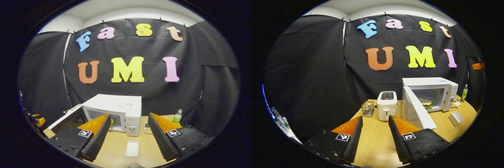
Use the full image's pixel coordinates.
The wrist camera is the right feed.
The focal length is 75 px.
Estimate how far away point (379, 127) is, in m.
0.369
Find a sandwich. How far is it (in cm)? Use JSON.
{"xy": [426, 102], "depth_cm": 41.1}
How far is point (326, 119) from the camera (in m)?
0.564
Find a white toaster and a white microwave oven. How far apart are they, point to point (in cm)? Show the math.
White toaster: at (387, 105), depth: about 37.6 cm
White microwave oven: at (431, 81), depth: about 41.3 cm
Offset in the image plane: about 35.0 cm
Depth offset = 41.3 - 37.6 = 3.7 cm
Distance = sqrt(offset in the image plane^2 + depth offset^2) = sqrt(35.0^2 + 3.7^2) = 35.2 cm
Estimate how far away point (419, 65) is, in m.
0.676
